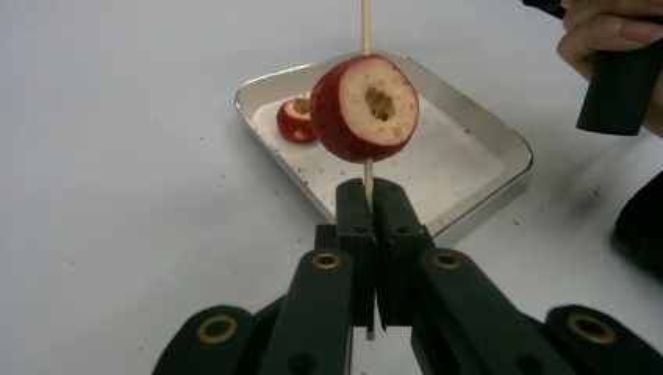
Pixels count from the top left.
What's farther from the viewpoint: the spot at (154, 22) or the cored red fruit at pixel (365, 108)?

The spot at (154, 22) is further.

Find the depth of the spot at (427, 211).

Around 19 cm.

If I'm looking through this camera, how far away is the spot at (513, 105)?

Around 28 cm.

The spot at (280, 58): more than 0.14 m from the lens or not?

Yep

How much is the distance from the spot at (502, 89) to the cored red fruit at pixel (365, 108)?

That's roughly 27 cm.

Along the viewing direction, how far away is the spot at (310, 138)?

Estimated at 20 cm.

